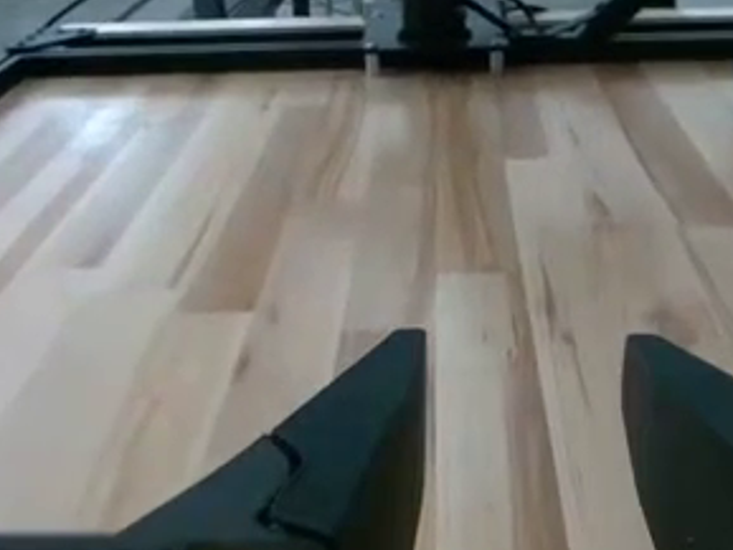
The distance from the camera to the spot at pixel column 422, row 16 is 69.0 cm.
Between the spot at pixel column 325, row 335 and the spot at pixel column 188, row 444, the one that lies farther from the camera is the spot at pixel column 325, row 335.
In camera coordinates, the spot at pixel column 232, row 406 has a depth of 34.4 cm.
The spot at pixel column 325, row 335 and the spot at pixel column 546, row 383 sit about 10.3 cm from each other.
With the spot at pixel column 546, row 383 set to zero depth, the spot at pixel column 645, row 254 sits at 7.9 cm.
